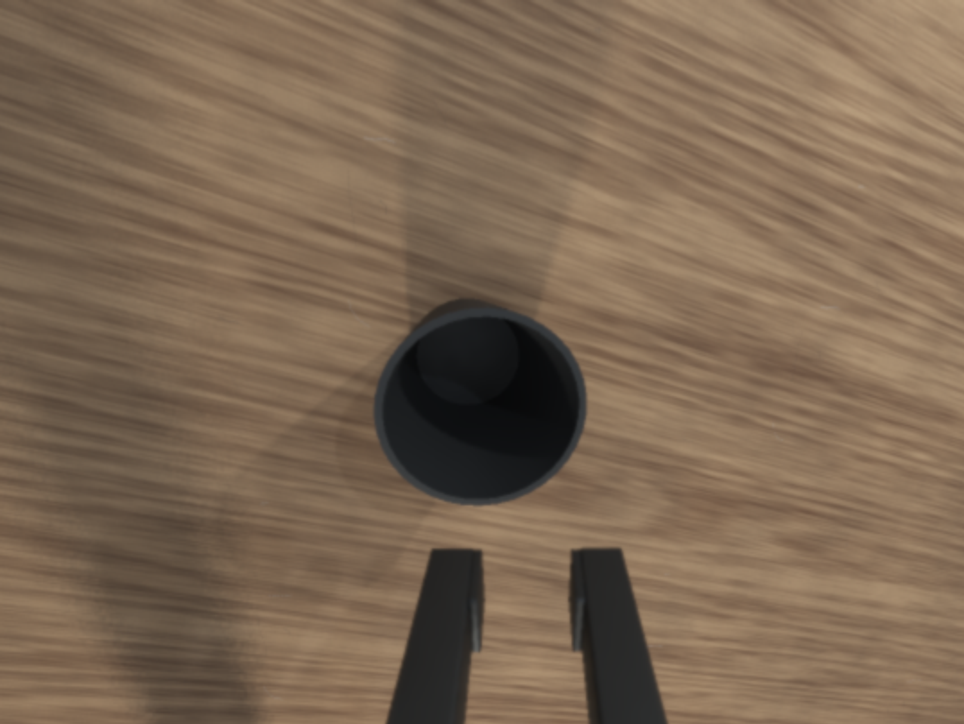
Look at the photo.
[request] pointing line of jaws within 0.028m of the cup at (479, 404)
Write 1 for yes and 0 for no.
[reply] 0
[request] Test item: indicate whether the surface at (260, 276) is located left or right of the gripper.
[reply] Left.
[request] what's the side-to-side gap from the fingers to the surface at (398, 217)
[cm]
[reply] 5.5cm to the left.
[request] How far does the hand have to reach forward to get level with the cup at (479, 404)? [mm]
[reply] 157mm.
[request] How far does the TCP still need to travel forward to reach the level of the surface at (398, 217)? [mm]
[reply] 168mm.
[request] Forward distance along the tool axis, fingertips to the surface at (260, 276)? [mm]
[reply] 155mm.
